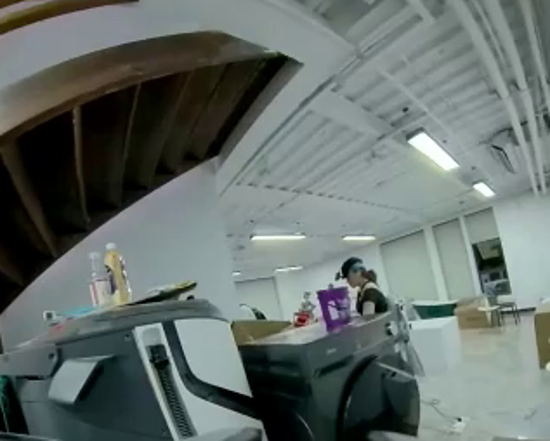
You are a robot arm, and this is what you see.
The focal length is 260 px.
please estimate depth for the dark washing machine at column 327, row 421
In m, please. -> 0.66 m
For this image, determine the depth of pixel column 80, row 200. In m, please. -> 1.41 m
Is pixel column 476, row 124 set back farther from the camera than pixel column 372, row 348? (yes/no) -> yes
